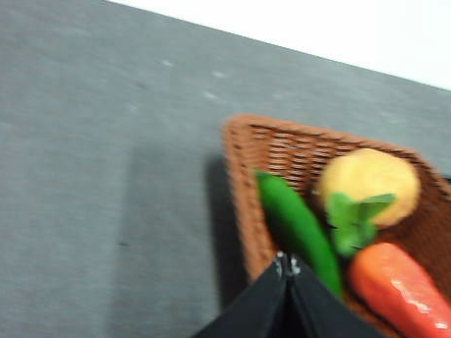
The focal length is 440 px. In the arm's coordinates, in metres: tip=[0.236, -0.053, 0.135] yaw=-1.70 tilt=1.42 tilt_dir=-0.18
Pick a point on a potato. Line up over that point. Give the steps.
Potato: pixel (370, 180)
Going straight down, the gripper lands: below the image
Offset right in the image ≈ 0.082 m
Offset up in the image ≈ 0.195 m
Image right, in the arm's axes = (cos(yaw), sin(yaw)) = (cos(-1.70), sin(-1.70)) = (-0.129, -0.992)
Image up, in the arm's axes = (-sin(yaw), cos(yaw)) = (0.992, -0.129)
Move = offset right × image right + offset up × image up = 0.082 × (-0.129, -0.992) + 0.195 × (0.992, -0.129) = (0.183, -0.106) m
Target = tip + move = (0.236, -0.053) + (0.183, -0.106) = (0.419, -0.159) m
Length of the move = √(0.183² + (-0.106)²) = 0.211 m
Lined up already (within 0.02 m)? 0.211 ≥ 0.02, so no
